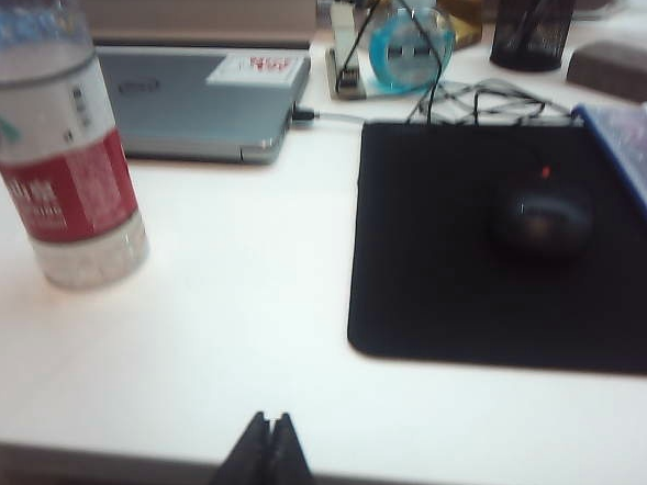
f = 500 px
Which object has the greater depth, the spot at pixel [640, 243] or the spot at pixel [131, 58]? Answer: The spot at pixel [131, 58].
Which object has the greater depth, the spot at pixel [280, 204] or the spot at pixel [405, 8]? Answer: The spot at pixel [405, 8].
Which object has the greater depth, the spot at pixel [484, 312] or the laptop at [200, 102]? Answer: The laptop at [200, 102].
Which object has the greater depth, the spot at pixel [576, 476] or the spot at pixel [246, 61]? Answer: The spot at pixel [246, 61].
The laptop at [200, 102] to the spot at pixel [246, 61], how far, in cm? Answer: 12.0 cm.
